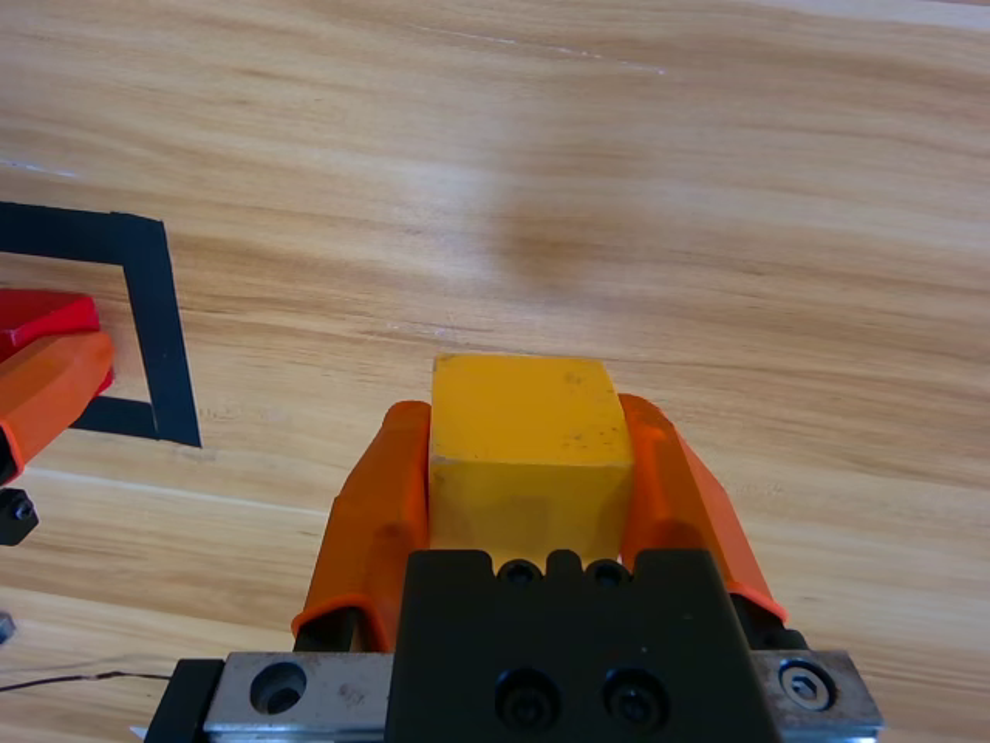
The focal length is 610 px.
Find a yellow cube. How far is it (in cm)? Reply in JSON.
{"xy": [531, 452], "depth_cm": 12.6}
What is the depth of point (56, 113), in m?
0.204
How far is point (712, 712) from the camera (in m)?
0.065
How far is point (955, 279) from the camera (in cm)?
19.9
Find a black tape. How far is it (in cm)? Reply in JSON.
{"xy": [126, 240], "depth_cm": 22.5}
